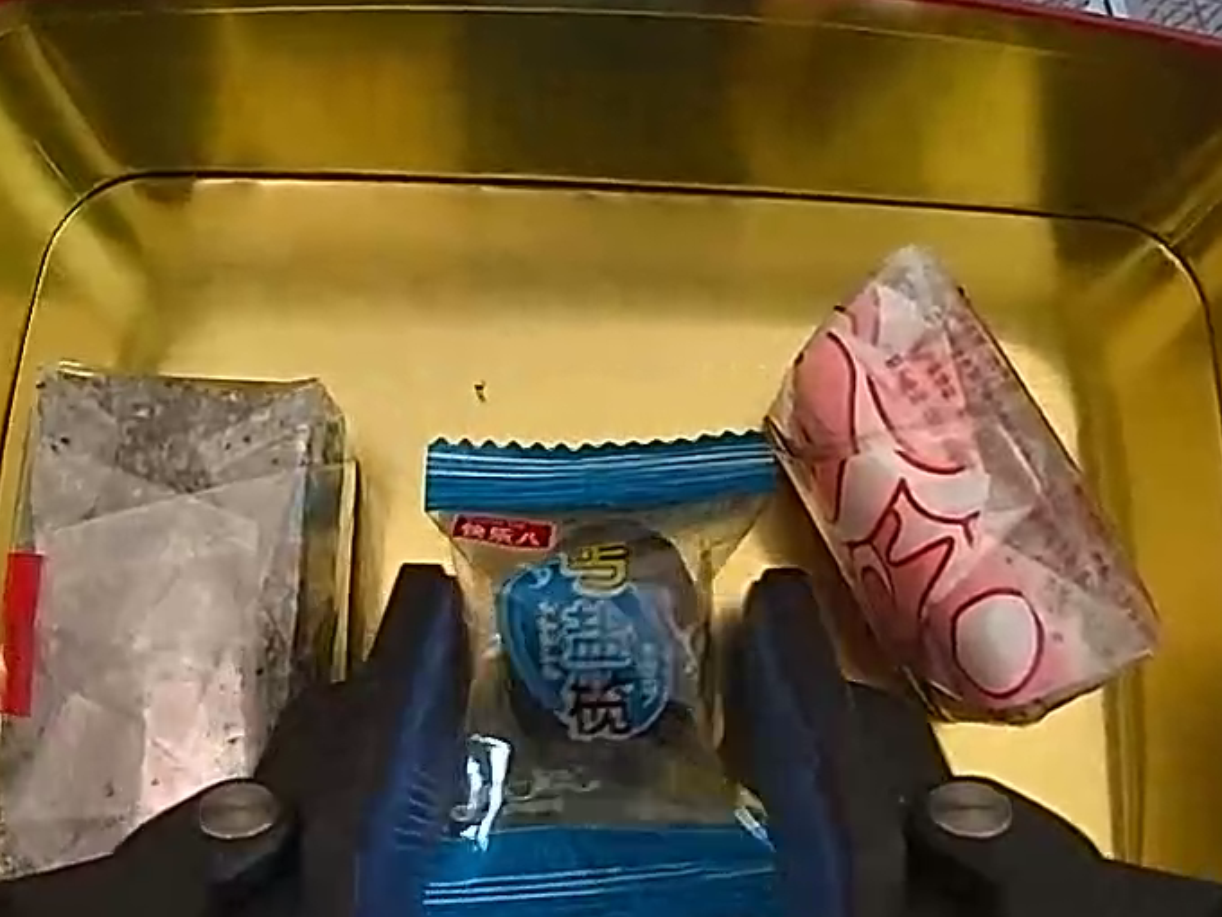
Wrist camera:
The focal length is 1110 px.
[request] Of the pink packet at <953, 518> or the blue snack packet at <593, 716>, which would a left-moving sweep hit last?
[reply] the blue snack packet
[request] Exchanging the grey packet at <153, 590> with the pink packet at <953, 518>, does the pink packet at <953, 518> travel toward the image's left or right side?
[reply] left
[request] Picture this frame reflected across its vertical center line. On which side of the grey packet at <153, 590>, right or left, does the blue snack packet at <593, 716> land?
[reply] left
